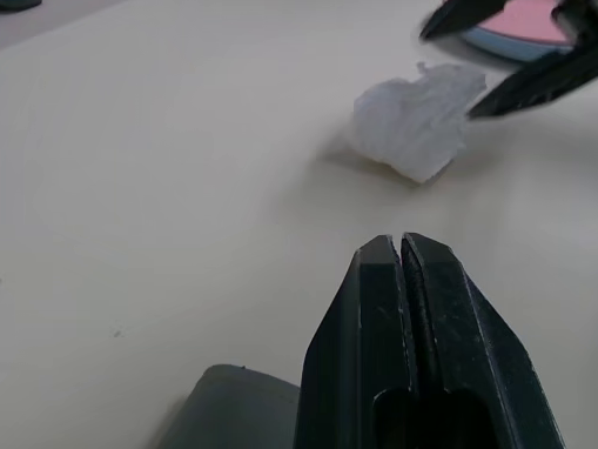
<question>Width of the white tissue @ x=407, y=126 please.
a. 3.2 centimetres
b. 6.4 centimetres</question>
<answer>b. 6.4 centimetres</answer>
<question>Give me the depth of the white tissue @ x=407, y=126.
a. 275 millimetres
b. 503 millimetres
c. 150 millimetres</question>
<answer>a. 275 millimetres</answer>
